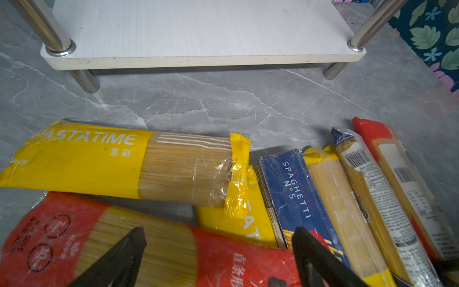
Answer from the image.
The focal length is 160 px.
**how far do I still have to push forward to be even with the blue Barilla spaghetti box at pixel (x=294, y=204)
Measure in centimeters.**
That'd be 8.0 cm.

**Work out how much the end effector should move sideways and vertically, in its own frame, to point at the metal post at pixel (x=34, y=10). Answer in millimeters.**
To center the metal post at pixel (x=34, y=10) on the tool axis, the gripper moves 179 mm to the left and 129 mm up.

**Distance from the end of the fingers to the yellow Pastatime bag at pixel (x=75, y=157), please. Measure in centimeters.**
Looks like 18.3 cm.

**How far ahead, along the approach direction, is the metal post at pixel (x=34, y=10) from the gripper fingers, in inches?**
The metal post at pixel (x=34, y=10) is 5.4 in ahead.

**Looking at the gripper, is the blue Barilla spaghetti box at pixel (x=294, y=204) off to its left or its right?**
Right, no doubt.

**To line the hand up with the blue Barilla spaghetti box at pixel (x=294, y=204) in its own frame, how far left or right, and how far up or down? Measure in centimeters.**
The sideways and vertical offset from the gripper's axis to the blue Barilla spaghetti box at pixel (x=294, y=204) is 9.1 cm to the right and 5.9 cm down.

